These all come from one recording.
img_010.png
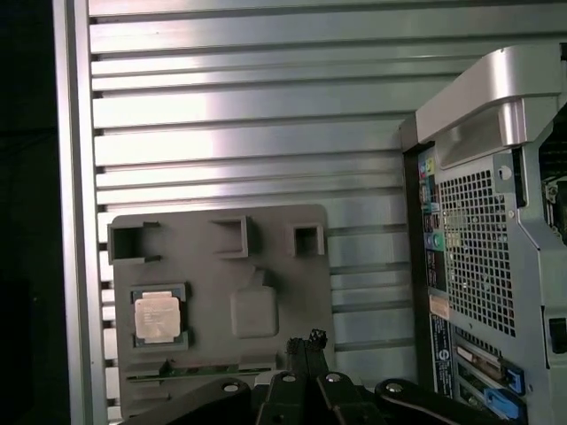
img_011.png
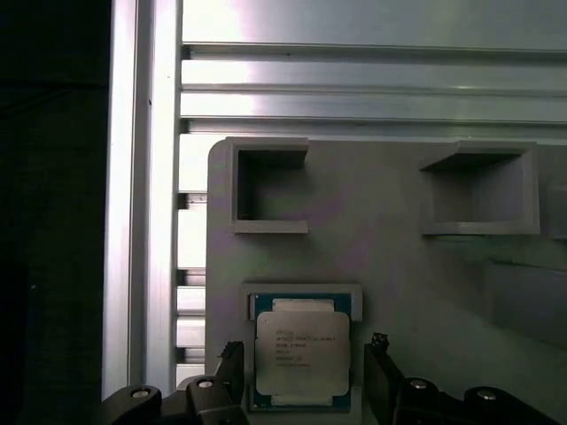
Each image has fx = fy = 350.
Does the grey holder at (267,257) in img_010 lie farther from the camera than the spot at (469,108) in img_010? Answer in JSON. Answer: {"result": true}
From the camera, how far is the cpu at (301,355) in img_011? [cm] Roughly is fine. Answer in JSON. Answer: {"result_cm": 16}
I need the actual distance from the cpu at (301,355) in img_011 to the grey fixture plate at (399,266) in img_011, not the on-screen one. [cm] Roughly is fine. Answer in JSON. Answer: {"result_cm": 7}
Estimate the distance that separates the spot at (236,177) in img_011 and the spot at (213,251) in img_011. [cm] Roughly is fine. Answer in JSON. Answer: {"result_cm": 5}
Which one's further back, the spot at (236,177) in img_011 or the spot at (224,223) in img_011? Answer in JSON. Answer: {"result": "spot at (224,223) in img_011"}
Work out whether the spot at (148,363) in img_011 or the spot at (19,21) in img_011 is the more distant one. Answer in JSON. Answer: {"result": "spot at (19,21) in img_011"}
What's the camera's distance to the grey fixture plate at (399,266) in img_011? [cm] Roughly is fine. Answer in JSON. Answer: {"result_cm": 18}
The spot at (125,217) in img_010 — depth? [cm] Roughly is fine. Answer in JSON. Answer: {"result_cm": 36}
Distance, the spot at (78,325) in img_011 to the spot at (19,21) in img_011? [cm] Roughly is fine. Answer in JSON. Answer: {"result_cm": 92}
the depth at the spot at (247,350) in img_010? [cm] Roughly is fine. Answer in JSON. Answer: {"result_cm": 35}
